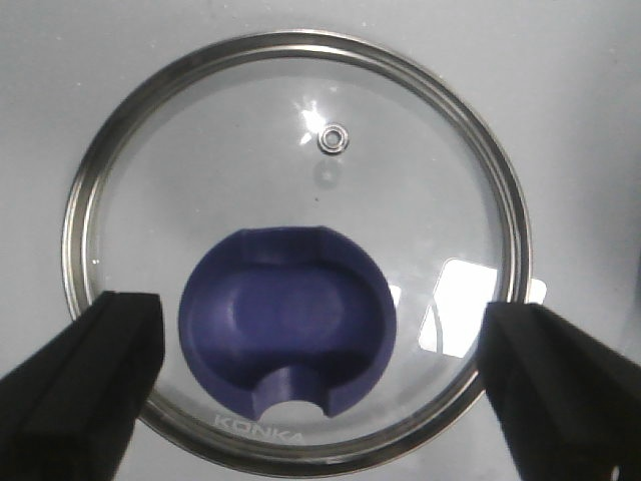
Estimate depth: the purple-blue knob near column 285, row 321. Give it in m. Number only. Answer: 0.146
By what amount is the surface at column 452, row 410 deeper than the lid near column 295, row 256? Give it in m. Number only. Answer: 0.059
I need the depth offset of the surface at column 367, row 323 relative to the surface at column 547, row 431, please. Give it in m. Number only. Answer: 0.070
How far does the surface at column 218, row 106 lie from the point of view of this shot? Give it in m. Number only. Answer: 0.180
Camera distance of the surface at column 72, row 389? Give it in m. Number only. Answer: 0.075
